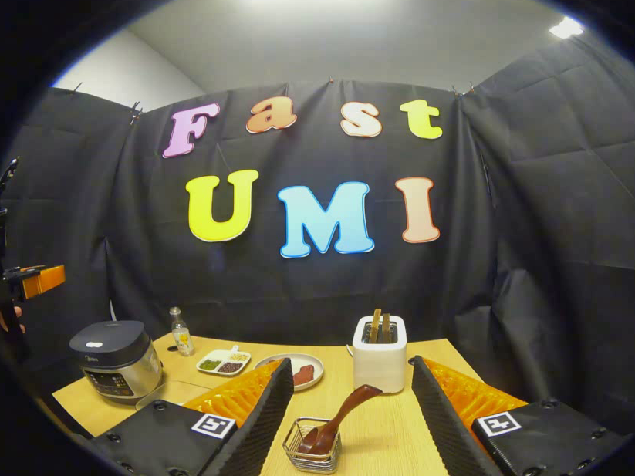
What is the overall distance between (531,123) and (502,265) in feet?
2.24

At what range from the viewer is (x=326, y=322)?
0.95 m

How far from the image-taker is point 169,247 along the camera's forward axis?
98.2 centimetres

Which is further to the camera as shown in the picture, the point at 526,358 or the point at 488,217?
the point at 488,217

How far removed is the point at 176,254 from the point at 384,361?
97.0cm

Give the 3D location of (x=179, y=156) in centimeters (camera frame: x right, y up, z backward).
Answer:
(-70.0, 47.2, -102.8)

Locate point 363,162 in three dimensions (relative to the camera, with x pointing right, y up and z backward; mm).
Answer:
(186, 373, -1004)

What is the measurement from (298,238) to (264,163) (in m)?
0.41

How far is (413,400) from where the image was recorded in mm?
417

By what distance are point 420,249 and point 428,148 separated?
0.55m

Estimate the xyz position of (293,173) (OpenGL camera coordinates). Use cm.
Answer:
(-10.6, 30.8, -101.1)

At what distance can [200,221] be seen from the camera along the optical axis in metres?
0.98

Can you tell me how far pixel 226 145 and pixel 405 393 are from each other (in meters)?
1.26

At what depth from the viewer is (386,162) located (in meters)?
1.00

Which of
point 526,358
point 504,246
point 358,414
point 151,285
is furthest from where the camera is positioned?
point 151,285

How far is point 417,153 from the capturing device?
998mm

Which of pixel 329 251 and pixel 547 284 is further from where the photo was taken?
pixel 329 251

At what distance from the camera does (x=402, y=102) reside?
3.428ft

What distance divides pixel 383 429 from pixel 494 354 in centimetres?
71.4

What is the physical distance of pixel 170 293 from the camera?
0.97 meters

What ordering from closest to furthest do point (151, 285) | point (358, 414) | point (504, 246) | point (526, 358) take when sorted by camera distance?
point (358, 414), point (526, 358), point (504, 246), point (151, 285)

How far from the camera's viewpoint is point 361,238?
0.97 meters
